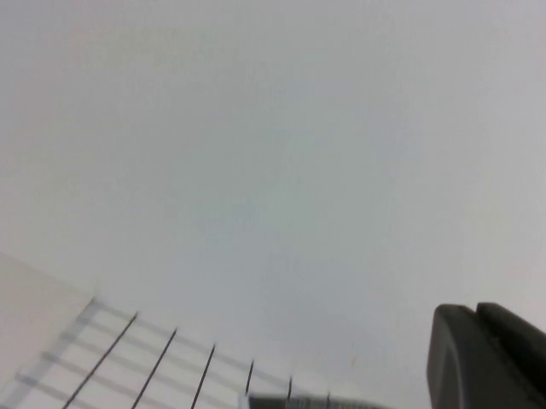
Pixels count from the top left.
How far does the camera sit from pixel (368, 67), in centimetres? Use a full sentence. The camera's distance to pixel (368, 67) comes out to 45.9 centimeters.
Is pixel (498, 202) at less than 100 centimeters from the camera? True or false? true
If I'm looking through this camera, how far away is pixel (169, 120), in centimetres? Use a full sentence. From where the picture was taken, pixel (169, 120) is about 49.8 centimeters away.
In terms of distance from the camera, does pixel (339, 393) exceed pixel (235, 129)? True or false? true
